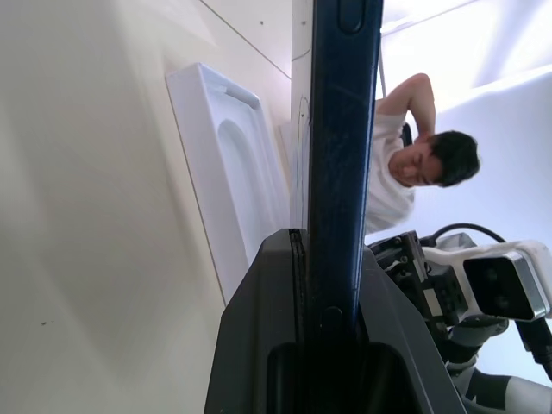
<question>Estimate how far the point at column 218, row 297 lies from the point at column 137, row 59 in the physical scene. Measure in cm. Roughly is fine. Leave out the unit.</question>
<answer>13</answer>
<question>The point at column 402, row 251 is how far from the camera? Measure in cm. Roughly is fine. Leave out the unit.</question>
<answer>25</answer>
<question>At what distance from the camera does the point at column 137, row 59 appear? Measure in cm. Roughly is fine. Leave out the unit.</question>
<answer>16</answer>
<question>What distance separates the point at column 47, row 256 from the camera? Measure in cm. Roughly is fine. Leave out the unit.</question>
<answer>10</answer>
